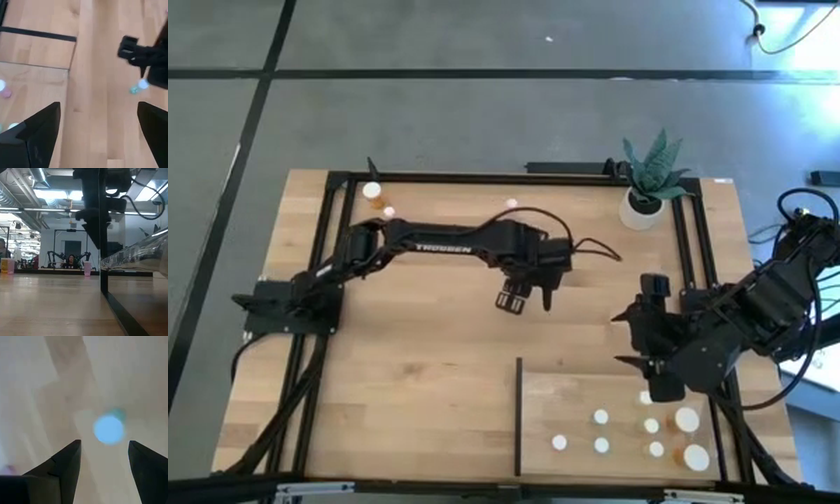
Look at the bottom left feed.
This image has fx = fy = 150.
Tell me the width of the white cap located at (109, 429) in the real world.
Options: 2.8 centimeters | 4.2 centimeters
2.8 centimeters
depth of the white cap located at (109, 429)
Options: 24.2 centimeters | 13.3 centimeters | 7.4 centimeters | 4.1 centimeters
13.3 centimeters
